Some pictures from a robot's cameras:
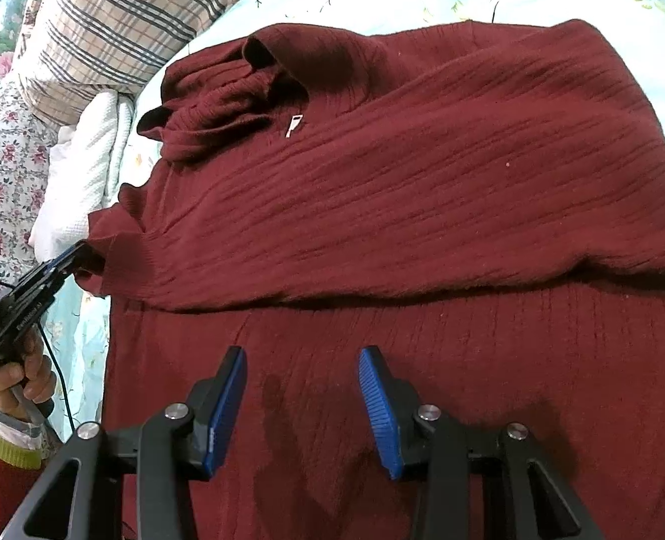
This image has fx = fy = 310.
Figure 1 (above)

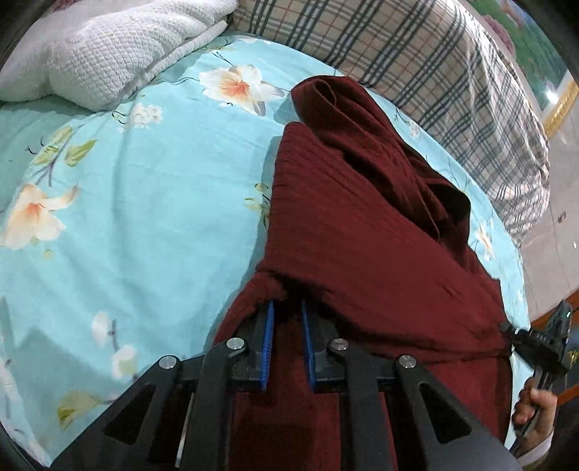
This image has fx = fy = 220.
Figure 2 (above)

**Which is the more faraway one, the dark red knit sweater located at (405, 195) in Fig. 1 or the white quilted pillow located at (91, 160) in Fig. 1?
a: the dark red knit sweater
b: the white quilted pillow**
b

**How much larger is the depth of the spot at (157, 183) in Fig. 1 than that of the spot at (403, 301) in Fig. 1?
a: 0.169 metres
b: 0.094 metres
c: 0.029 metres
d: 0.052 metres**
a

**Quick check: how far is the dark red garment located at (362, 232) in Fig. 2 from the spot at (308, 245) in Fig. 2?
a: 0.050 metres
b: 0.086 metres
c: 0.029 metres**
a

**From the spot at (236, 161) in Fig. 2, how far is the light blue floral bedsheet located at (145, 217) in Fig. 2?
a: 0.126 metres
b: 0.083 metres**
b

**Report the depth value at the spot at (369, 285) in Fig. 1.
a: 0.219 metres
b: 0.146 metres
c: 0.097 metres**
b

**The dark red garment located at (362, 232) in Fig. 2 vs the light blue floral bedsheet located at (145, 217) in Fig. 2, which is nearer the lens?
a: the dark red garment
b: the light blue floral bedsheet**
b

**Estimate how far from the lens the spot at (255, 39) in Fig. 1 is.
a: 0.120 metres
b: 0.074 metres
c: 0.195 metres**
c

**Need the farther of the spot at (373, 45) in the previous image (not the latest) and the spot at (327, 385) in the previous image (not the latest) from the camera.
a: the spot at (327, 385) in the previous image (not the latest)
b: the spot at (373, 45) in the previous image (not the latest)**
b

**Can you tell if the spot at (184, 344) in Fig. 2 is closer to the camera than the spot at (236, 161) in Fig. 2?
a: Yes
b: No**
a

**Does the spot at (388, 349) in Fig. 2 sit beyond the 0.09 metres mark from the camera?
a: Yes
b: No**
a

